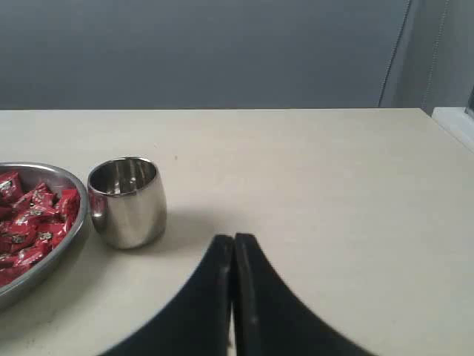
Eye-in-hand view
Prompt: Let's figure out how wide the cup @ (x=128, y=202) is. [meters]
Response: Maybe 0.071m.

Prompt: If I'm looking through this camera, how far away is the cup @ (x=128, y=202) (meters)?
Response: Depth: 0.335m.

